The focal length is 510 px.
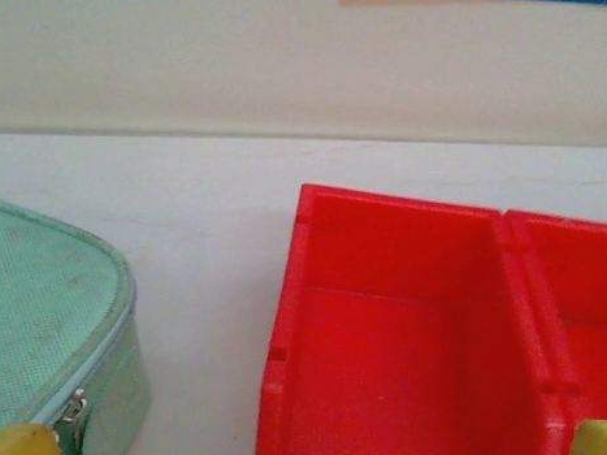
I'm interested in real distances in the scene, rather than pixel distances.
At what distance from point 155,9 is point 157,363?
310 mm

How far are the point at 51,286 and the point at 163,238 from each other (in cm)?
16.2

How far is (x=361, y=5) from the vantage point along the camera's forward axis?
0.46 metres

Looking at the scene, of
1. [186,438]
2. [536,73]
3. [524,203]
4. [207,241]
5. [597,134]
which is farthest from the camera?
[597,134]

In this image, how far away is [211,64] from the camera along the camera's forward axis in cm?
48.1

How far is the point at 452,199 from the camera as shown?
1.443 feet

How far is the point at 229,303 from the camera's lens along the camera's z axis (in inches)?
13.01

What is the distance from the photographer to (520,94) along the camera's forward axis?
1.722 ft

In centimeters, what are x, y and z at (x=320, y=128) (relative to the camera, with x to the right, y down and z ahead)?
(1.7, -10.1, 53.1)

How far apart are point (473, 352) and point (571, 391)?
0.09 metres

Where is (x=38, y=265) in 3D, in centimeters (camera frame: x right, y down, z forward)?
(-11.5, 1.7, 22.0)

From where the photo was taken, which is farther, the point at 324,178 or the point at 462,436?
the point at 324,178

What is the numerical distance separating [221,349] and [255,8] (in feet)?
1.00

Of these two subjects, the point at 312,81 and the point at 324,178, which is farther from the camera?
the point at 312,81

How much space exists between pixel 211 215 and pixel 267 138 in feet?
0.53

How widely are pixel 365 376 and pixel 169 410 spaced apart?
111 mm

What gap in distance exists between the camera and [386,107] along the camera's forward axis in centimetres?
52.3

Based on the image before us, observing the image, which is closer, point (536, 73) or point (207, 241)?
point (207, 241)

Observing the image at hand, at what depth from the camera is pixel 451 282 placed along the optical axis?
0.33 meters

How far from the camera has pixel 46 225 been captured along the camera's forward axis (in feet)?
0.79

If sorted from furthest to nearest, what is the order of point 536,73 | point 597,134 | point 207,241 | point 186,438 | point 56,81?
point 597,134, point 536,73, point 56,81, point 207,241, point 186,438

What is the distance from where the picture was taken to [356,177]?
0.46m

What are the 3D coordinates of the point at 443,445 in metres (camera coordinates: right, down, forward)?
(0.074, 0.115, 0.262)
